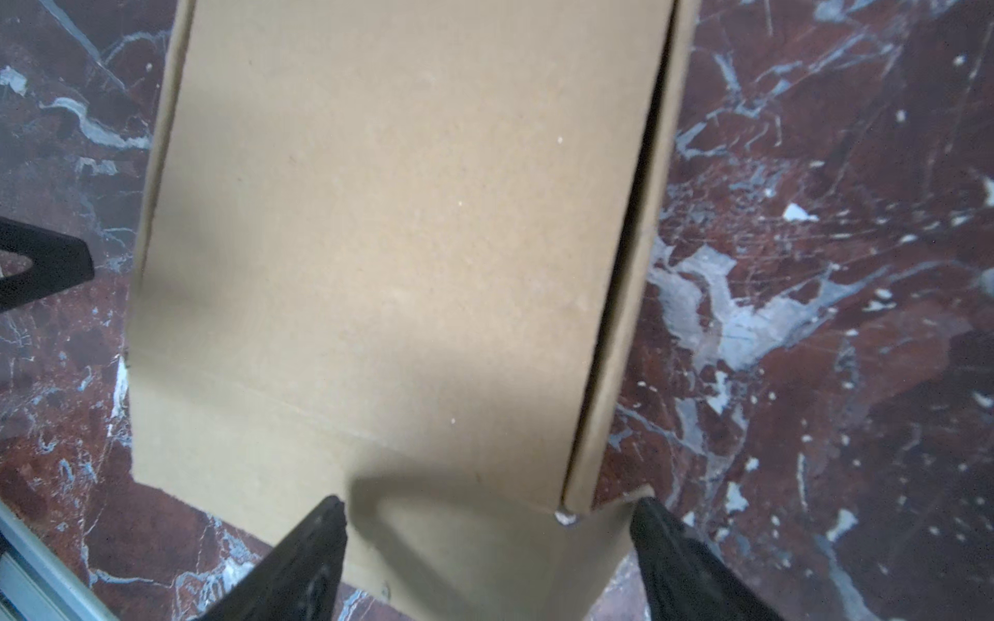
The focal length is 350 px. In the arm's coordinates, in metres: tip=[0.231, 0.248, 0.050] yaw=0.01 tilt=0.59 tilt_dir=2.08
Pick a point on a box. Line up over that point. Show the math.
Box: pixel (405, 186)
Spot straight below the gripper: (480, 513)
Offset right in the image ≈ -0.016 m
Offset up in the image ≈ 0.082 m
Image right, in the arm's axes = (cos(yaw), sin(yaw)) = (cos(0.01), sin(0.01)) = (1.000, 0.010)
Image up, in the arm's axes = (-sin(yaw), cos(yaw)) = (-0.010, 1.000)
Move = offset right * image right + offset up * image up = -0.016 * (1.000, 0.010) + 0.082 * (-0.010, 1.000) = (-0.017, 0.082) m
New position = tip + move = (0.231, 0.248) + (-0.017, 0.082) = (0.214, 0.330) m
Length of the move = sqrt((-0.017)^2 + 0.082^2) = 0.084 m
Lined up already (within 0.02 m)? 0.084 >= 0.02, so no
